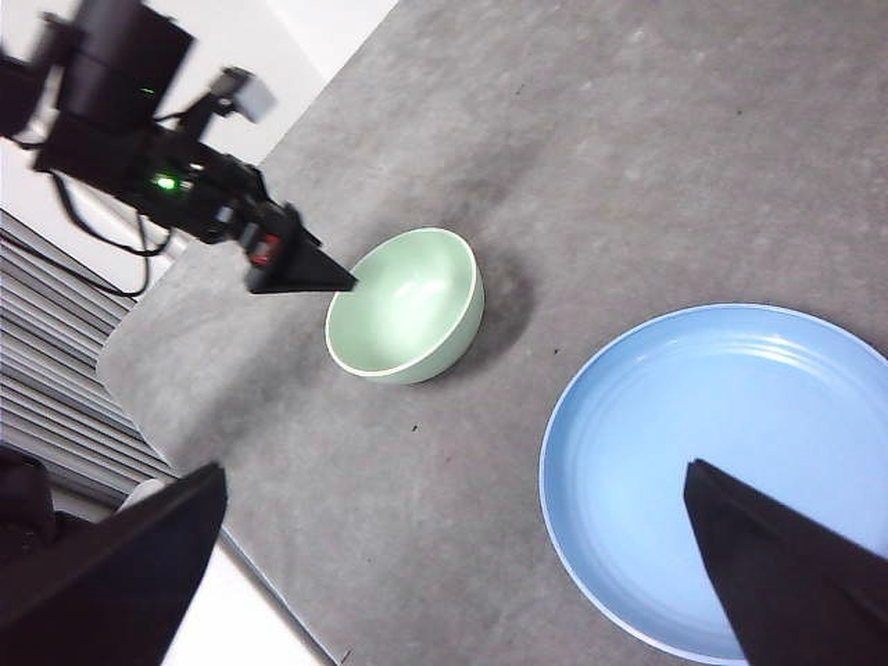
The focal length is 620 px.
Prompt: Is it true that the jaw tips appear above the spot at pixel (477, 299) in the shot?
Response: no

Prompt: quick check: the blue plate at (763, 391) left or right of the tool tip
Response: right

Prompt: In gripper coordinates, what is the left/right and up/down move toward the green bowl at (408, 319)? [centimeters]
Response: left by 4.0 and down by 11.2

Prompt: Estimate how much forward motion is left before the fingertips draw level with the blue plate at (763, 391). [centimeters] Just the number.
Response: 22.5

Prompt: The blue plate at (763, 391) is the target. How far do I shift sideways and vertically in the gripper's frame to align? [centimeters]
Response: right by 18.0 and down by 9.4

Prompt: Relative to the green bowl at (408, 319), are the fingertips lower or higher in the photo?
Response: lower

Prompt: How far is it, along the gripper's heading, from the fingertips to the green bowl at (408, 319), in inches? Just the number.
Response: 15.7

